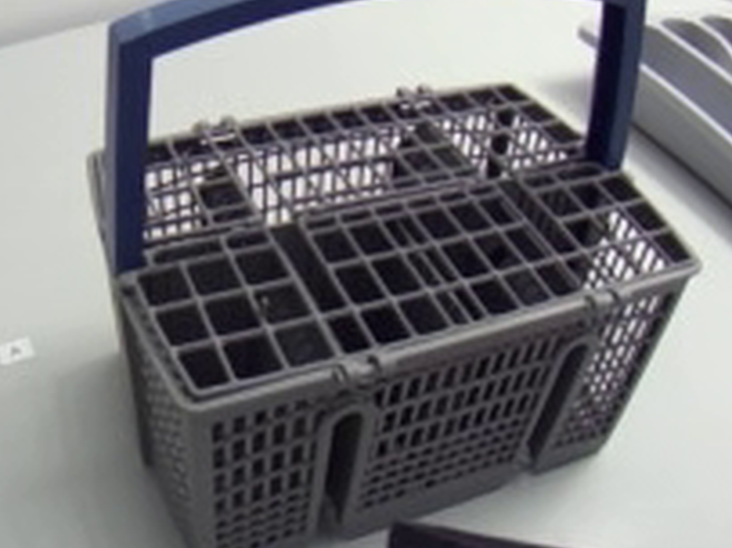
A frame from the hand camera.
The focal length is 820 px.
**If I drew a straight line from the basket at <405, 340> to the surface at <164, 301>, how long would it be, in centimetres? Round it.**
Around 9 centimetres, point to point.

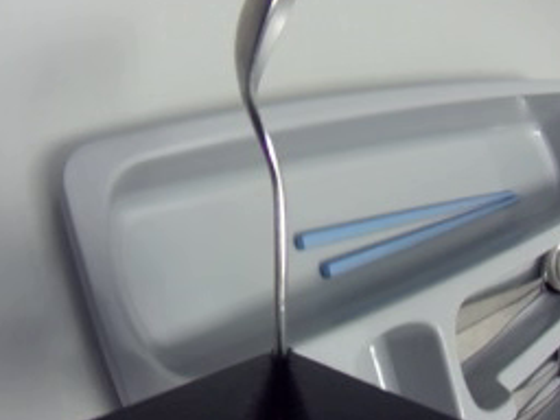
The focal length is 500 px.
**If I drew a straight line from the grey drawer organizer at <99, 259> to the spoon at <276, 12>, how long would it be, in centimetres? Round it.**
Around 9 centimetres, point to point.

